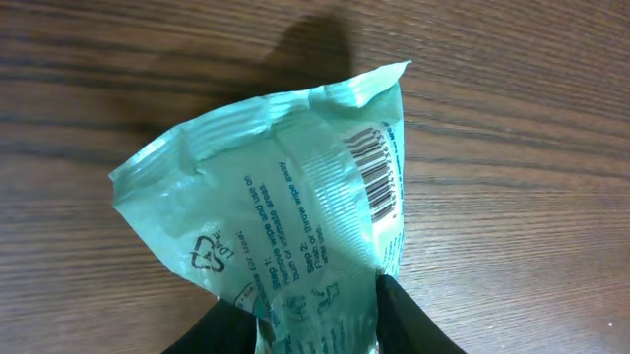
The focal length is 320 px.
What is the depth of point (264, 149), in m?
0.07
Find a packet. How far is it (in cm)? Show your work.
Position in the image: (259, 195)
Edge pixels: (115, 207), (402, 207)
Size in pixels = 402 - 115 = 287 px
Actual size ≈ 7.0 cm
Depth = focal length × actual size / size in pixels = 320 × 7.0 / 287 = 7.8 cm
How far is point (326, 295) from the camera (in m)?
0.08
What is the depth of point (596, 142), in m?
0.15
